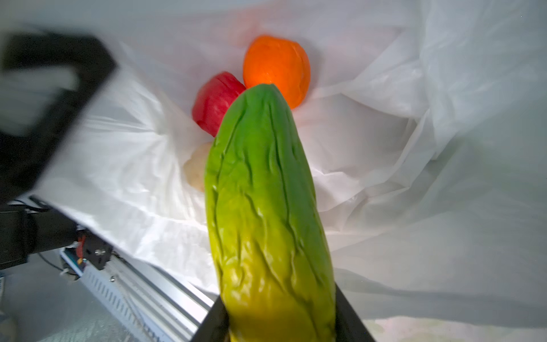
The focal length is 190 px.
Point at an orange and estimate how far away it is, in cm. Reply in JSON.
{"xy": [276, 62], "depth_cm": 18.0}
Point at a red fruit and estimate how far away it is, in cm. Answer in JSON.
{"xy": [221, 90], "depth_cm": 19.5}
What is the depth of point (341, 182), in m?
0.219
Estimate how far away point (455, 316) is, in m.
0.182
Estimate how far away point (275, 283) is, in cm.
6.3
